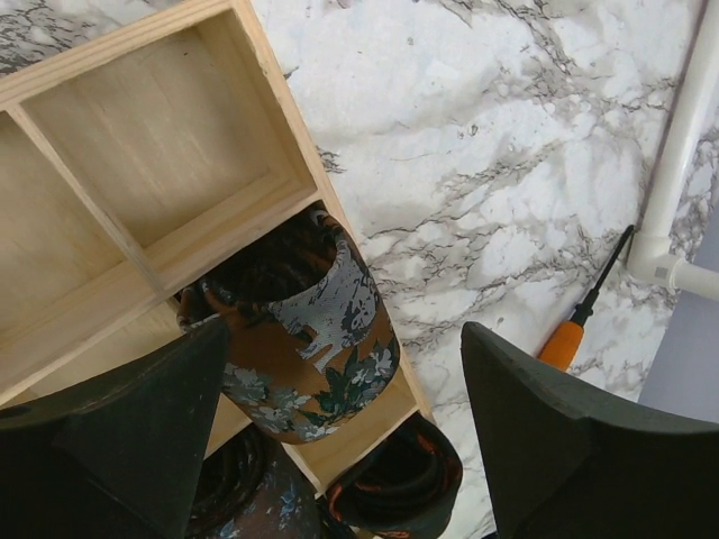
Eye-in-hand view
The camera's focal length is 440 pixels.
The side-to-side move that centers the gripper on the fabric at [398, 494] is 1 inch to the right.
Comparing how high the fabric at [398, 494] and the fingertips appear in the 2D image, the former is lower.
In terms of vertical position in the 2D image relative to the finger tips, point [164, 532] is further down.
